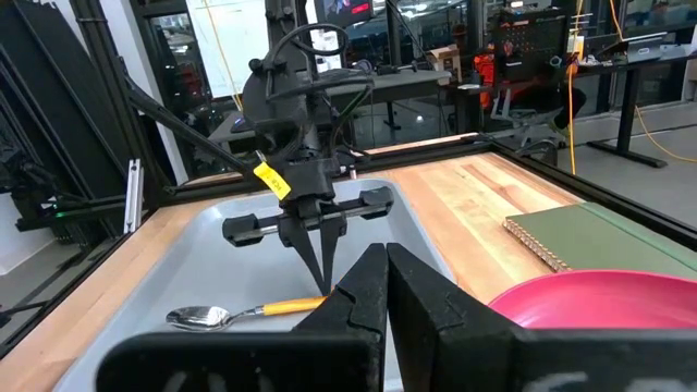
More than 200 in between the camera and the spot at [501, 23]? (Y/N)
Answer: N
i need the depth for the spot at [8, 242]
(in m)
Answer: 2.33 m
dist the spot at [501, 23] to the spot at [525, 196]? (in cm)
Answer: 196 cm
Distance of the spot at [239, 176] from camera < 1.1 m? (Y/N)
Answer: Y
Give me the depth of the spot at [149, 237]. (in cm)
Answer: 62 cm
